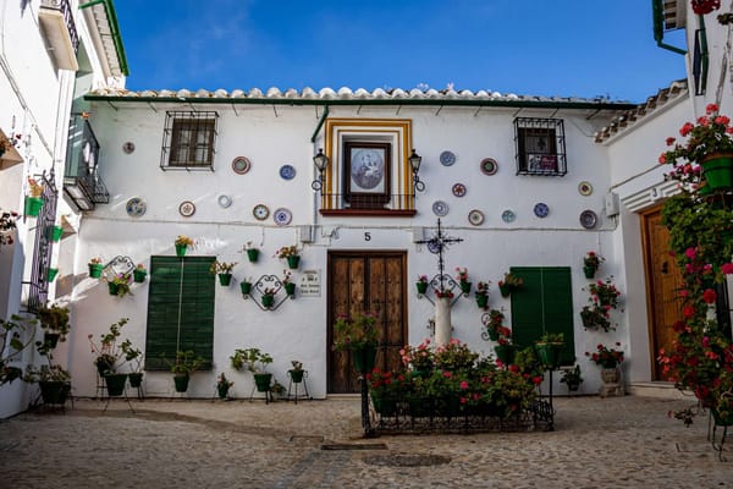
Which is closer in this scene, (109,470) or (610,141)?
(109,470)

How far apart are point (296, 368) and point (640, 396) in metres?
5.13

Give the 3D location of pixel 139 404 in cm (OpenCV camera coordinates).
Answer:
(-316, 222, 894)

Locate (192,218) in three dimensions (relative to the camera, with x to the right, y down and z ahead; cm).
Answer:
(-276, -42, 1016)

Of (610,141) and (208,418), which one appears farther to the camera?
(610,141)

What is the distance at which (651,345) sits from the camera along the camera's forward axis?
32.8 ft

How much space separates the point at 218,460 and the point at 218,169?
629 centimetres

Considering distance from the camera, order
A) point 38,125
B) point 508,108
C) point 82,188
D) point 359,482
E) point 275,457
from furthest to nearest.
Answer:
point 508,108 > point 82,188 > point 38,125 > point 275,457 > point 359,482

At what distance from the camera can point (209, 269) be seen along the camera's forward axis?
10023 millimetres

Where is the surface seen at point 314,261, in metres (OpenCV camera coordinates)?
(-0.82, 0.26, 10.11)

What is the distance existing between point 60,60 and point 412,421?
19.4 feet

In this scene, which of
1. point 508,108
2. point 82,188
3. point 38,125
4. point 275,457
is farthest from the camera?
point 508,108

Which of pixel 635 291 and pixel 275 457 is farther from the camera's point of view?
pixel 635 291

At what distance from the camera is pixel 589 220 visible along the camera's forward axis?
1050 centimetres

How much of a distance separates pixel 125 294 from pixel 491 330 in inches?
224

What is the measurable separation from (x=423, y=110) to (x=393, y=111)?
49cm

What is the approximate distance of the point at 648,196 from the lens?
9.73 meters

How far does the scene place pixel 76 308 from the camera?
384 inches

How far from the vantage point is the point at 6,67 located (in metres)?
6.01

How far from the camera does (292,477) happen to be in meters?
4.25

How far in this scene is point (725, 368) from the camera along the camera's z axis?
4.51 meters

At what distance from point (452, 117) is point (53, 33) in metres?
6.06

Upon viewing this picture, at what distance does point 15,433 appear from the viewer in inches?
233
